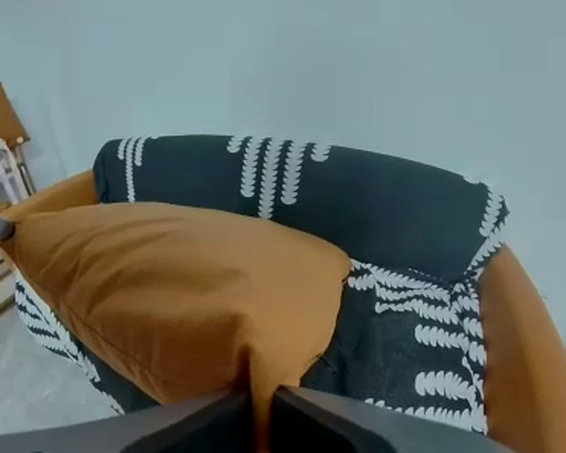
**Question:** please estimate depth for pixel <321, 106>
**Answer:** 614 mm

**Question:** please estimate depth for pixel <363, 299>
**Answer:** 503 mm

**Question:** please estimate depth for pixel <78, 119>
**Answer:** 976 mm

